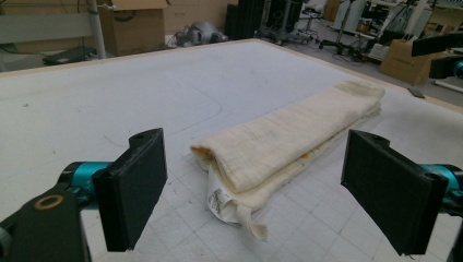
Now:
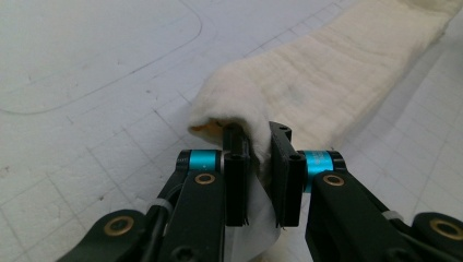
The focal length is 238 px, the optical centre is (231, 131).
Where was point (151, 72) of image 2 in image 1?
[193, 129]
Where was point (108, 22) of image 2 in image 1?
[169, 107]
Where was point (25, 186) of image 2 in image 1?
hidden
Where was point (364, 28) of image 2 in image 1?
[319, 105]
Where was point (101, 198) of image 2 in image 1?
[167, 181]
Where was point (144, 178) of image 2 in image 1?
[190, 174]
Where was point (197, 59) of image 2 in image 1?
[219, 123]
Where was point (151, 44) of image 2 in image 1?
[193, 116]
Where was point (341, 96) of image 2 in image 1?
[302, 135]
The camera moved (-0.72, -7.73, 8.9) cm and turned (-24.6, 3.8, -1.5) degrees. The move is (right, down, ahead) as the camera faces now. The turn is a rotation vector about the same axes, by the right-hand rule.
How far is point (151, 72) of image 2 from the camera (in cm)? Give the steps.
In image 1: (193, 129)
Lens distortion: small
Without the rotation = (193, 129) rotated by (24.6, -3.8, 1.5) degrees = (173, 17)
Disparity in y = 17 - 72 = -55 px
Pixels from centre = 17 - 131 = -114 px
Depth = (focal length * move down - pixels from centre * move ahead) / disparity = (238 * (-7.73) - (-114) * 8.9) / (-55) = (-1839.74 - (-1014.6)) / (-55) = -825.14 / (-55) = 15.0 cm
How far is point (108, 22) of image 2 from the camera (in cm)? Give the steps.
In image 1: (169, 107)
Lens distortion: small
Without the rotation = (169, 107) rotated by (24.6, -3.8, 1.5) degrees = (143, -13)
Disparity in x = 143 - 108 = 35 px
Pixels from centre = 143 - 231 = -88 px
Depth = (focal length * move right - pixels from centre * move ahead) / disparity = (238 * (-0.72) - (-88) * 8.9) / 35 = (-171.36 - (-783.2)) / 35 = 611.84 / 35 = 17.5 cm
